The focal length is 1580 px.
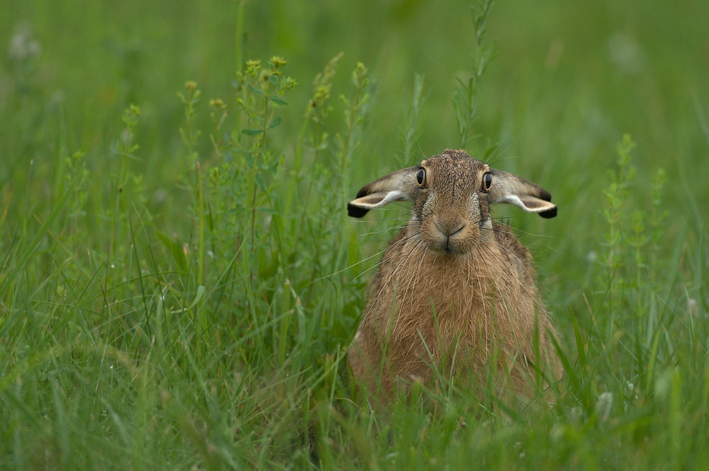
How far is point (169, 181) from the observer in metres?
12.1

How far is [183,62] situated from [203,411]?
10739 millimetres

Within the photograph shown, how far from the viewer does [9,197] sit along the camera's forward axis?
9.94 m

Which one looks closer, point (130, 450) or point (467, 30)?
point (130, 450)

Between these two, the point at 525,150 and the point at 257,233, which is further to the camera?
the point at 525,150

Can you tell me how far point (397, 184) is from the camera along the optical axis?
7.78 m

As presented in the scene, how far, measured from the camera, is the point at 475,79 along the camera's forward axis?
851 centimetres

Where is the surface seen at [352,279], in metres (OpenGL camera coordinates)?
(-0.01, -0.24, -8.62)

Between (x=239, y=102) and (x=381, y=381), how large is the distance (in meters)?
1.50

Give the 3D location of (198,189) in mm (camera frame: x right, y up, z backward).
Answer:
(-828, 243, -8391)

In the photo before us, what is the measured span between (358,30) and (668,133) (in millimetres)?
4175

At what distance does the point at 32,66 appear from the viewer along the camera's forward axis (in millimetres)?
13773

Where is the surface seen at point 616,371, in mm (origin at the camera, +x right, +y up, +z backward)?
(1316, -682, -7926)

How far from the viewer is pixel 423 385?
6.86m

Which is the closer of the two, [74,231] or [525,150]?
[74,231]

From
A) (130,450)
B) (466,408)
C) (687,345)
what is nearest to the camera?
(130,450)

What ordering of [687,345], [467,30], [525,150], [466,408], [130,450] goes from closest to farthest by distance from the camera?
1. [130,450]
2. [466,408]
3. [687,345]
4. [525,150]
5. [467,30]

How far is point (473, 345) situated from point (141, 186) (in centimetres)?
302

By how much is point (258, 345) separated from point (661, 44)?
48.7 feet

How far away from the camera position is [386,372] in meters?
7.57

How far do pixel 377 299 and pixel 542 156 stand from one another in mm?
5564

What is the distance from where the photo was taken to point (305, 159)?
548 inches

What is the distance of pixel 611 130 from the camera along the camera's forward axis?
53.4ft
